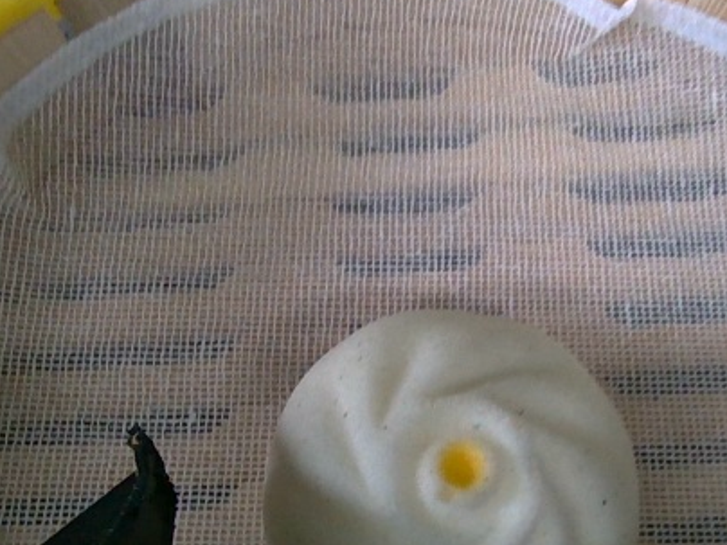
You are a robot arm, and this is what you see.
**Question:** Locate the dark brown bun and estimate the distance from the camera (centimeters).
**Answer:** I can't spot any dark brown bun.

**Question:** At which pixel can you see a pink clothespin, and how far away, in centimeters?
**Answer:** I can't tell, because I don't see any pink clothespin.

